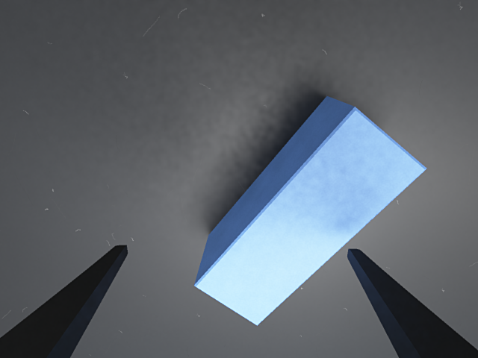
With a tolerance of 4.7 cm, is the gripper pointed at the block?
Yes.
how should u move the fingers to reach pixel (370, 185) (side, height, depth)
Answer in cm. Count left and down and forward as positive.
(-5.5, -2.4, +1.2)
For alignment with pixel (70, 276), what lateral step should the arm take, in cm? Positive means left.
+12.0
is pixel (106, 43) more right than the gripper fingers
No.
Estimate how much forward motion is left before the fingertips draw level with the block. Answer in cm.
1.3
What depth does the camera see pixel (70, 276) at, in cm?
21.0
